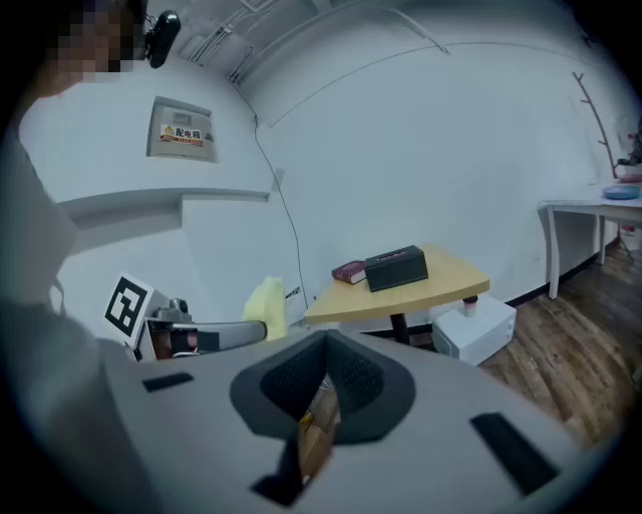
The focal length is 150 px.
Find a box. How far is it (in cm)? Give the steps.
Position in the image: (396, 268)
Edges: (365, 276), (424, 260)
Size in pixels = √((424 - 365)² + (276 - 260)²) = 61 px
Actual size ≈ 19.6 cm
Distance from the camera = focal length × actual size / size in pixels = 150 × 19.6 / 61 = 48.2 cm
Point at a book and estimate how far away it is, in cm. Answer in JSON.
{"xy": [350, 272], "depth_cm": 67.5}
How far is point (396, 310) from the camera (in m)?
0.377
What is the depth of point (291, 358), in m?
0.069
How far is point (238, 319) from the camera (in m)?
0.752
